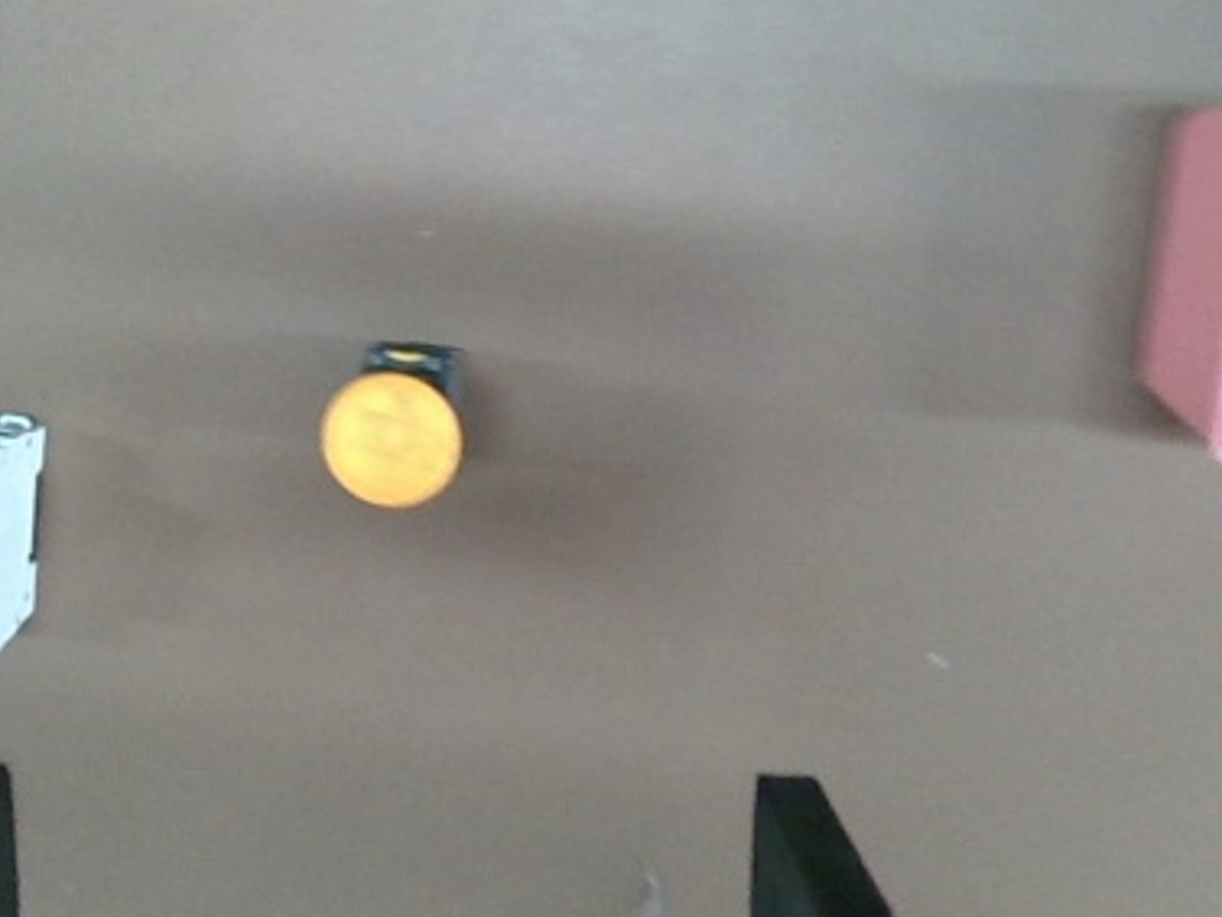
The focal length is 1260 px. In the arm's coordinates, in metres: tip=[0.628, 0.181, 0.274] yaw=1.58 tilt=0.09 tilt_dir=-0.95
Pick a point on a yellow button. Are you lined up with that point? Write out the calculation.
Yellow button: pixel (388, 434)
Spot straight below the gripper: (502, 384)
Gap right in the picture ≈ -0.029 m
Gap up in the picture ≈ 0.001 m
Picture right, in the arm's axes = (cos(yaw), sin(yaw)) = (cos(1.58), sin(1.58)) = (-0.009, 1.000)
Picture up, in the arm's axes = (-sin(yaw), cos(yaw)) = (-1.000, -0.009)
Move = gap right · picture right + gap up · picture up = -0.029 · (-0.009, 1.000) + 0.001 · (-1.000, -0.009) = (-0.001, -0.029) m
Goal = tip + move = (0.628, 0.181) + (-0.001, -0.029) = (0.627, 0.152) m
Length of the move = √((-0.001)² + (-0.029)²) = 0.029 m
Lined up (within 0.02 m)? 0.029 ≥ 0.02, so no
